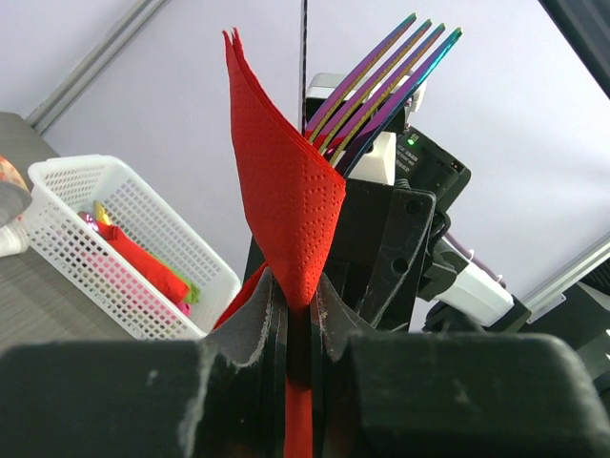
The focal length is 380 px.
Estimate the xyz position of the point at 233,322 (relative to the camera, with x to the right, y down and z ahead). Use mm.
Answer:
(-17, 22, 89)

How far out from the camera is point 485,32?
2.419 feet

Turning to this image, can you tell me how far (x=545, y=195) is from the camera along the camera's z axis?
811 mm

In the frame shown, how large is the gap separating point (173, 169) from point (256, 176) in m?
0.767

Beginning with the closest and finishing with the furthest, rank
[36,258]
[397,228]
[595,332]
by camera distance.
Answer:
[397,228], [36,258], [595,332]

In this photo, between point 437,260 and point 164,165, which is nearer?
point 437,260

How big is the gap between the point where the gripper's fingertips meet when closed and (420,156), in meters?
0.169

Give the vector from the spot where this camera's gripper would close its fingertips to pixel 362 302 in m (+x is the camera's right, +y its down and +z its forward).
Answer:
(0.032, 0.018, 0.041)

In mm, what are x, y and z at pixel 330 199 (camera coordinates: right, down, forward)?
(7, -9, 109)

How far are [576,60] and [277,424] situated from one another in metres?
0.950

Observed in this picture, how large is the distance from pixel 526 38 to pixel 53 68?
92.5 cm

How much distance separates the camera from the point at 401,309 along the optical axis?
216mm

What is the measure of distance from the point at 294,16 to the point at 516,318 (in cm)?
67.0

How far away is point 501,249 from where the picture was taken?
33.15 inches

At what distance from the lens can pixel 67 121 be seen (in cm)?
79.3

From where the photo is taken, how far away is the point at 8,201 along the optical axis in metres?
0.457

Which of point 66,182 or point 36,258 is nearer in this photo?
point 36,258

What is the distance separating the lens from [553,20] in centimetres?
73.0

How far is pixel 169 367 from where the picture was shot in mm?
32

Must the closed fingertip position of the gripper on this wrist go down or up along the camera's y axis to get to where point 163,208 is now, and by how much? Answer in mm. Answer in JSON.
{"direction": "up", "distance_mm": 62}

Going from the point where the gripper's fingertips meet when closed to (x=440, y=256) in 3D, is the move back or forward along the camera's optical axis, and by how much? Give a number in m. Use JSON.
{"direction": "forward", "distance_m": 0.187}

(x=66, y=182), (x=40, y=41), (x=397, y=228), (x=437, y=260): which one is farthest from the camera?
(x=40, y=41)

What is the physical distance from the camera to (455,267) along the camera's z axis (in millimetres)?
357

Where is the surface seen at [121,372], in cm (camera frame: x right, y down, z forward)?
(-1.6, 1.2, 3.2)

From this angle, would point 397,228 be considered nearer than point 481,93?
Yes

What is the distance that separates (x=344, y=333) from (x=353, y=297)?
0.147m

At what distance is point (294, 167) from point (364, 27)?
0.759 meters
